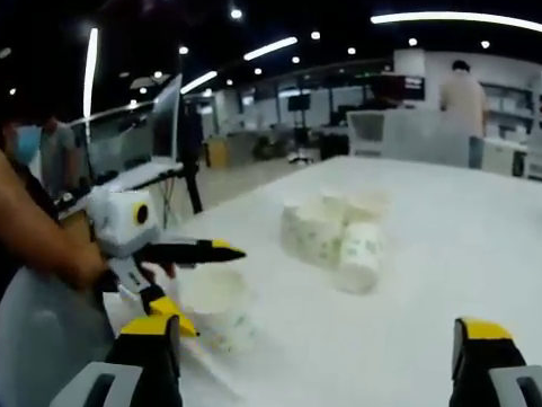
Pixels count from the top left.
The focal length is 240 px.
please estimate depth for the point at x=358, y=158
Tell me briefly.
Maybe 1.14 m.
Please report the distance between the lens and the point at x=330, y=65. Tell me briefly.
Approximately 4.72 m.
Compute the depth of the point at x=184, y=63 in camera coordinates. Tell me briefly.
Maybe 4.41 m.
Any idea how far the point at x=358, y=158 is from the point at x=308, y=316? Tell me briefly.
It comes to 1.03 m.
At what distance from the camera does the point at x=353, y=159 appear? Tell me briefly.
1.14 m or so.
